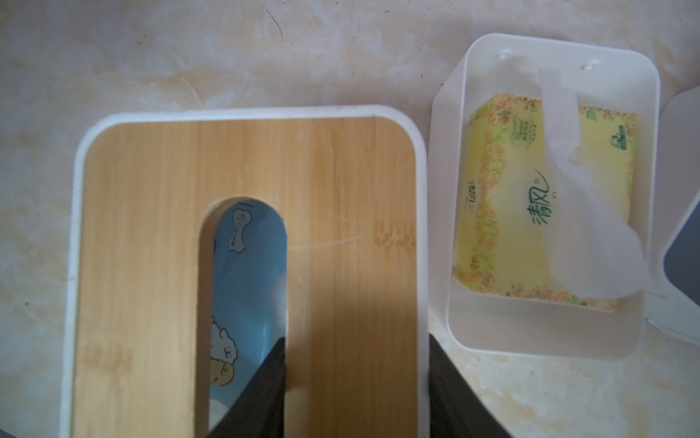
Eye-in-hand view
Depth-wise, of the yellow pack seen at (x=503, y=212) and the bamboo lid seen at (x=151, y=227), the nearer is the bamboo lid.
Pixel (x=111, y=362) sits 0.08 m from the camera.
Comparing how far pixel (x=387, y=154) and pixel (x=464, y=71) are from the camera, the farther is pixel (x=464, y=71).
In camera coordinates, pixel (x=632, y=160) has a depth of 0.16 m.
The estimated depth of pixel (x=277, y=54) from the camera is 0.20 m.
